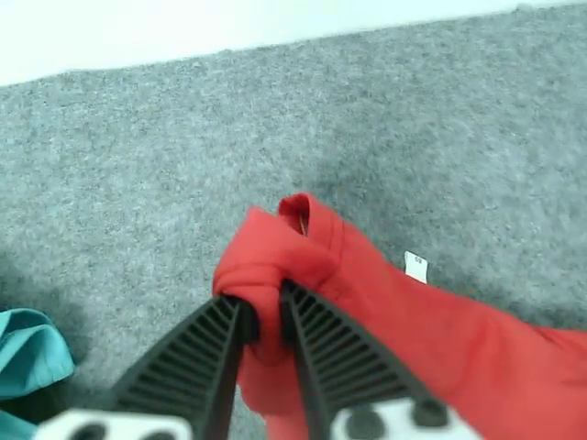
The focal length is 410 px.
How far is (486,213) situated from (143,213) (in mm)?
210

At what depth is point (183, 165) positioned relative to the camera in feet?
0.88

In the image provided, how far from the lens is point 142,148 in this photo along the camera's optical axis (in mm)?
273

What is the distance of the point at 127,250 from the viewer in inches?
9.93

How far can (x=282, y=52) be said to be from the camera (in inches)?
11.43

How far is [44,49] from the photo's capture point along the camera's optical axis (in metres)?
0.27

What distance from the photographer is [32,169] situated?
0.890ft

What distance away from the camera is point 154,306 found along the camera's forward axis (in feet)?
0.79

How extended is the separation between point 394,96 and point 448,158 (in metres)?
0.05

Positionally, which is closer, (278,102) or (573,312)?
(573,312)

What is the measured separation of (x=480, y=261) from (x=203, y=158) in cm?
18.1

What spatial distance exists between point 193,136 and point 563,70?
0.819 ft

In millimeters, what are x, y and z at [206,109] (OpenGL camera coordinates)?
(-58, 75, -279)

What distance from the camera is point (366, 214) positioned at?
253 mm

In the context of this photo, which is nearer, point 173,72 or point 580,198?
point 580,198

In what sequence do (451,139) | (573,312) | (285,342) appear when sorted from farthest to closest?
(451,139)
(573,312)
(285,342)

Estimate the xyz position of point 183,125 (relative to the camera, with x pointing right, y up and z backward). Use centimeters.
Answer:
(-7.2, 6.4, -27.7)

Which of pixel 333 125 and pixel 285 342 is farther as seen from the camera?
pixel 333 125

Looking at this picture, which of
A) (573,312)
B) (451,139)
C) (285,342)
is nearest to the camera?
(285,342)

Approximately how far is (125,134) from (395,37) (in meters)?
0.20

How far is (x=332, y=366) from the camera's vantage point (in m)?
0.09

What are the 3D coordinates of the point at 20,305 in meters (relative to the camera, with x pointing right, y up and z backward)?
(-0.160, -0.050, -0.245)
